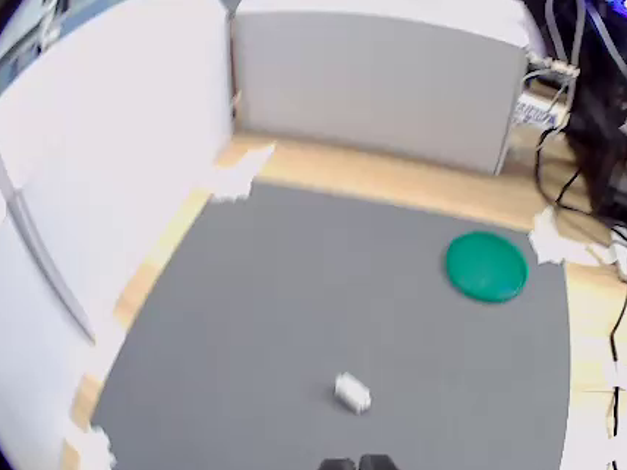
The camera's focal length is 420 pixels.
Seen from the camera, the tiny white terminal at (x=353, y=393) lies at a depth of 27.0 cm.
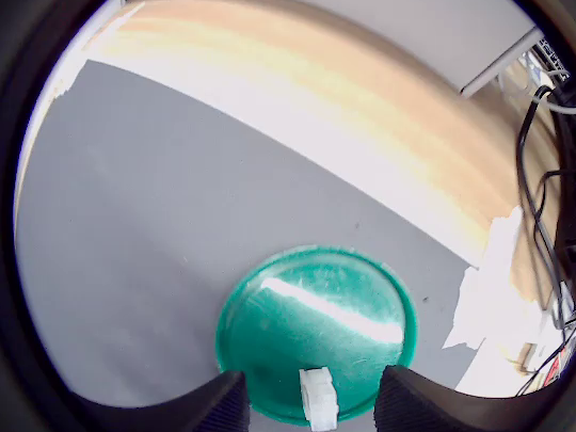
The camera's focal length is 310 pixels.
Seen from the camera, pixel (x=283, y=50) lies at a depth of 13.3 cm.
